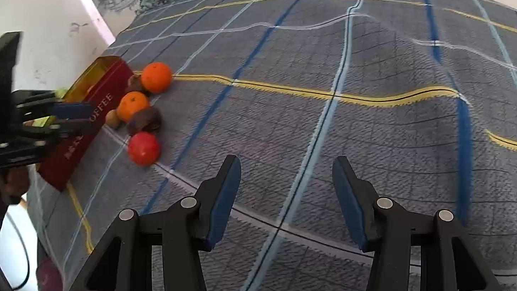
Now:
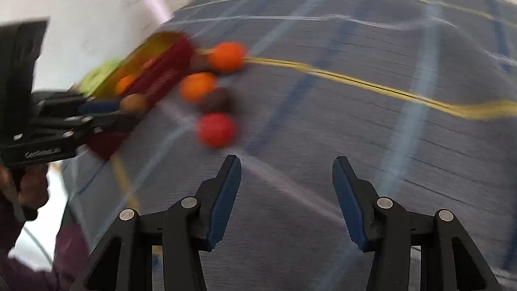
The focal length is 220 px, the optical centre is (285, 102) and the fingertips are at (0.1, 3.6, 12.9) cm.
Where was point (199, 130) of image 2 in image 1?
[131, 151]
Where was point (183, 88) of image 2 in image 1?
[119, 111]
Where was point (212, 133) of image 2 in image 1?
[142, 152]
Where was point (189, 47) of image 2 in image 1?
[128, 69]
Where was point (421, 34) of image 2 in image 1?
[341, 31]
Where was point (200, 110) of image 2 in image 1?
[131, 131]
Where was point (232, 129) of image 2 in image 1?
[158, 147]
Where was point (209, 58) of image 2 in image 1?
[141, 79]
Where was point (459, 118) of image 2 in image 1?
[380, 109]
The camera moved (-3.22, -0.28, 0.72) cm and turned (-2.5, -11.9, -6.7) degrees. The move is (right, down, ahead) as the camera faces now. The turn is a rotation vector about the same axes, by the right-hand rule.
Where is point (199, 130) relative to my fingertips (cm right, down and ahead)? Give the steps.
Same point in image 1: (131, 151)
Lens distortion: too large to triangulate
Depth ≈ 17.5 cm
Right of the camera ≈ -7.2 cm
Down from the camera ≈ 2.4 cm
From the fingertips = (right, down, depth) − fingertips = (-7.2, 2.4, 17.5) − (0.1, 3.6, 12.9) = (-7.3, -1.2, 4.6) cm
Between the fingers? no
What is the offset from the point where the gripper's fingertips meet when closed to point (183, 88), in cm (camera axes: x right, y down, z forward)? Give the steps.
Same point in image 1: (119, 111)
Lens distortion: too large to triangulate
Depth ≈ 22.8 cm
Right of the camera ≈ -11.4 cm
Down from the camera ≈ -1.6 cm
From the fingertips = (right, down, depth) − fingertips = (-11.4, -1.6, 22.8) − (0.1, 3.6, 12.9) = (-11.5, -5.2, 9.9) cm
Between the fingers? no
